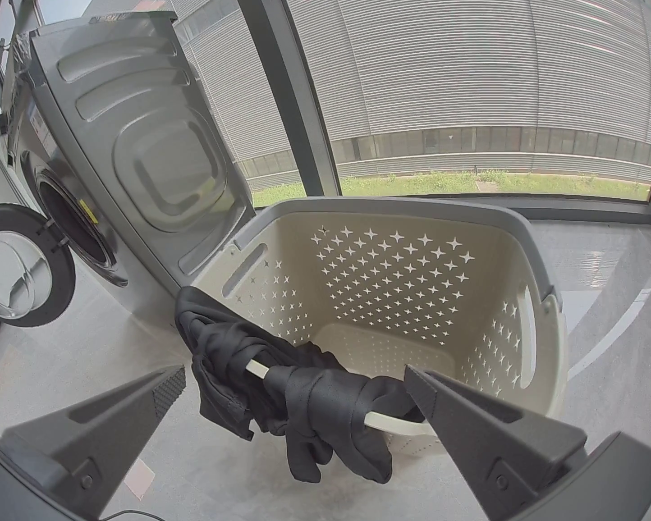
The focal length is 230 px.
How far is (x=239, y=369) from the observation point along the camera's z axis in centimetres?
21.3

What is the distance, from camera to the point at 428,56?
0.509m

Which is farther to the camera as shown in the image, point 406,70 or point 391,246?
point 406,70

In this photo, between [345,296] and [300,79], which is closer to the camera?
[345,296]

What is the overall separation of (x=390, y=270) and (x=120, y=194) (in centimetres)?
49.9

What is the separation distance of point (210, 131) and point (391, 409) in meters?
0.661

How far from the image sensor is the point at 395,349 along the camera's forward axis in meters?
0.507

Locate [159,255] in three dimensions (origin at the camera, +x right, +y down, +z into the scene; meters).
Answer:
(-0.335, -0.007, 0.404)

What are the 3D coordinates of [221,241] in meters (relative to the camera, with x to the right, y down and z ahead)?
(-0.272, -0.049, 0.573)

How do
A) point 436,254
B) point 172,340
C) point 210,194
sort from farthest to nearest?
point 172,340
point 210,194
point 436,254

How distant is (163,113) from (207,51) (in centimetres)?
46.9

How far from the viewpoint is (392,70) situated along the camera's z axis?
0.567 metres

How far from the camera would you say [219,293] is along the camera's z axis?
1.019 ft

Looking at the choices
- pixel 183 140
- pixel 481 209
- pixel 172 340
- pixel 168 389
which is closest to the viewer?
pixel 168 389

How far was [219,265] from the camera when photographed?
12.26 inches

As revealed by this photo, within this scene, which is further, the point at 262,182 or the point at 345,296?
the point at 262,182

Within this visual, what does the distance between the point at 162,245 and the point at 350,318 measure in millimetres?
450

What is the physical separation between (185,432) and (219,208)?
0.583 m

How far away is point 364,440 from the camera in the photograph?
17.0 cm

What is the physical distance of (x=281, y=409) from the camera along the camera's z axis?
0.206 meters

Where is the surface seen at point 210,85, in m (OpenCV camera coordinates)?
(-0.404, -0.650, 0.664)

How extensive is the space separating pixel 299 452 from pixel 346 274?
12.19 inches

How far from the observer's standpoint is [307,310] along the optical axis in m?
0.519
